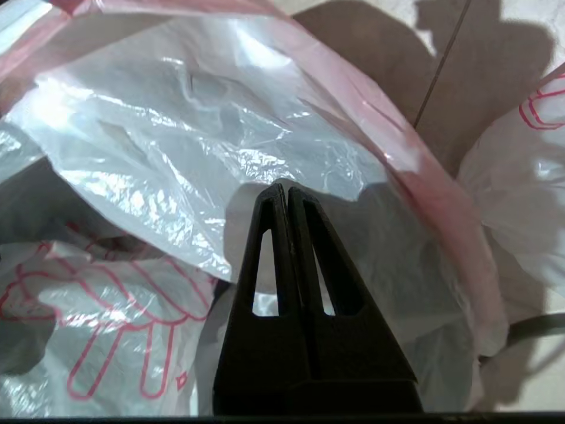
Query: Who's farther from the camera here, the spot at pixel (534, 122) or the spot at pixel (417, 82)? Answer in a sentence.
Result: The spot at pixel (417, 82) is further.
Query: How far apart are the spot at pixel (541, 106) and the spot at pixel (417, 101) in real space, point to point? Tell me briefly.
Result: About 4.1 in.
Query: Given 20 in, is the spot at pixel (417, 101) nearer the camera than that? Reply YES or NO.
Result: YES
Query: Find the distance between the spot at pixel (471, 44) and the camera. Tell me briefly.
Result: Maybe 14.1 in.
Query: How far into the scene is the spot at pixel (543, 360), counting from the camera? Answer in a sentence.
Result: Its depth is about 16.4 in.
